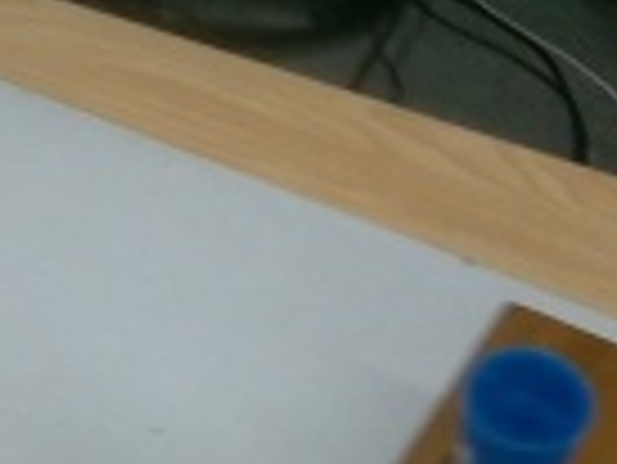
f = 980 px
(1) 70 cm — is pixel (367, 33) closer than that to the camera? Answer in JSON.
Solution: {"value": false}
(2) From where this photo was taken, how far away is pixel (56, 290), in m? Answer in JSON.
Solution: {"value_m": 0.321}
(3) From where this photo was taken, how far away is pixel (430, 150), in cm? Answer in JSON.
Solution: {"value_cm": 42.2}
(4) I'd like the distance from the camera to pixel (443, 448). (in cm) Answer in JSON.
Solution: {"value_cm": 17.6}
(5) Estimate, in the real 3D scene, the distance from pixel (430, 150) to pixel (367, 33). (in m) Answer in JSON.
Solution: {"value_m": 1.306}
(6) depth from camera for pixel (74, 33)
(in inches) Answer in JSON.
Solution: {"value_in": 19.2}
